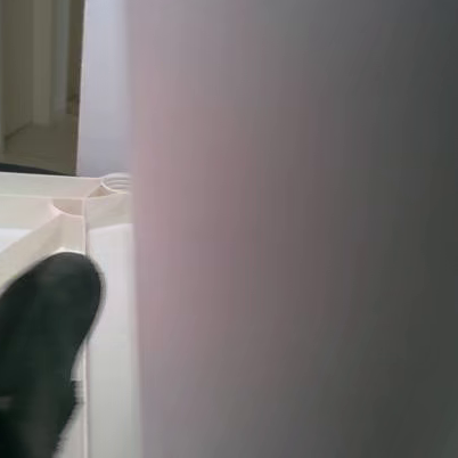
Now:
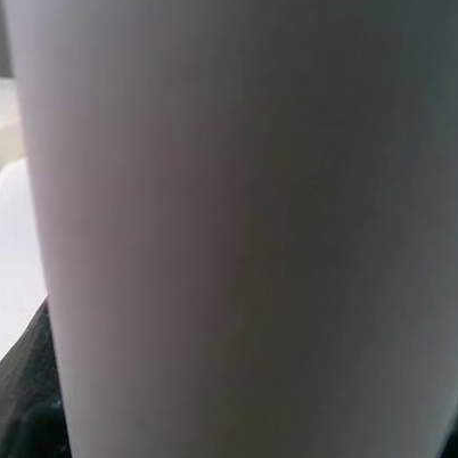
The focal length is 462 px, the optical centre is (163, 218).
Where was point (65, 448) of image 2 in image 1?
out of view
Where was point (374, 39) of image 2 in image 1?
out of view
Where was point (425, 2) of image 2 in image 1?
out of view
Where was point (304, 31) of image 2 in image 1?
out of view
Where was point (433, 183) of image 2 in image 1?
out of view
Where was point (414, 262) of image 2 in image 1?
out of view
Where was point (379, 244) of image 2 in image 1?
out of view
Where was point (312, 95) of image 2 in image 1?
out of view
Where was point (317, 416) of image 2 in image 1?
out of view
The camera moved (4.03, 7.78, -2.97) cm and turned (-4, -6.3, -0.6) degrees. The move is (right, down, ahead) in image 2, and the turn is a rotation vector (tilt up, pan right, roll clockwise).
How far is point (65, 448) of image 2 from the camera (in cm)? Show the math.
Match in image 1: out of view, so can't triangulate
Depth ≈ 6.2 cm
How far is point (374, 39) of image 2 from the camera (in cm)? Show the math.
Match in image 1: out of view, so can't triangulate
Depth ≈ 4.0 cm
